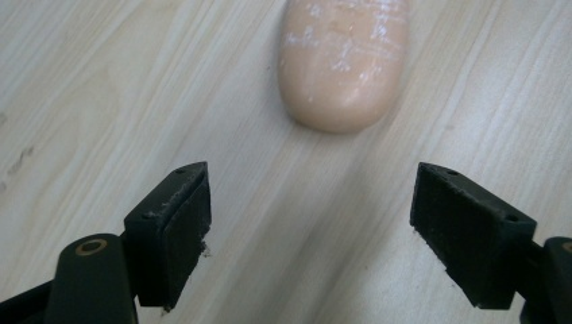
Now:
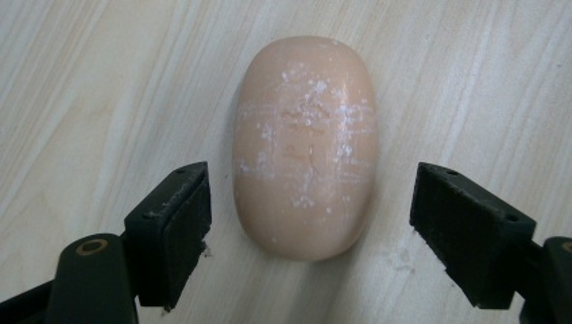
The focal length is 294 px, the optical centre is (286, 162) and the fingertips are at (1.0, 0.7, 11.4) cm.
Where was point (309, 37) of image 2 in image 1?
out of view
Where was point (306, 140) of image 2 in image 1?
[348, 19]
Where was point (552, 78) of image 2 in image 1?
out of view
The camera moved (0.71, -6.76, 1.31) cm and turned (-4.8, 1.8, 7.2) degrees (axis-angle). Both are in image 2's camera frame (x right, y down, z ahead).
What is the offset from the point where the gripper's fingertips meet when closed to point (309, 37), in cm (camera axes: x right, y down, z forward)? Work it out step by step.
Same point in image 1: out of view, so can't triangulate
Estimated depth ≈ 12.3 cm
Right of the camera = (x − centre x) × depth ÷ focal length = (309 − 286) × 12.3 ÷ 294 = 1.0 cm
Down from the camera = (y − centre y) × depth ÷ focal length = (37 − 162) × 12.3 ÷ 294 = -5.2 cm
From the fingertips = (right, down, depth) − fingertips = (1.0, -5.2, 12.3) − (1.0, 0.7, 11.4) = (0.0, -5.9, 0.9) cm
Would the fingertips close on that exact spot? no
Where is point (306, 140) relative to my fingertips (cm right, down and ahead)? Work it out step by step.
Same point in image 1: (348, 19)
Lens distortion: small
With the camera's turn undone = (348, 19) rotated by (4.8, -1.8, -7.2) degrees = (320, -18)
Shift in y = -18 − 140 = -158 px
Pixels from centre = -18 − 162 = -180 px
Depth = (focal length × move down − pixels from centre × move ahead) ÷ shift = (294 × (-6.76) − (-180) × 1.31) ÷ (-158) = (-1987.44 − (-235.8)) ÷ (-158) = -1751.64 ÷ (-158) = 11.1 cm
Right of the camera = (x − centre x) × depth ÷ focal length = (306 − 286) × 11.1 ÷ 294 = 0.8 cm
Down from the camera = (y − centre y) × depth ÷ focal length = (140 − 162) × 11.1 ÷ 294 = -0.8 cm
From the fingertips = (right, down, depth) − fingertips = (0.8, -0.8, 11.1) − (1.0, 0.7, 11.4) = (-0.2, -1.5, -0.3) cm
Would the fingertips close on that exact spot? maybe
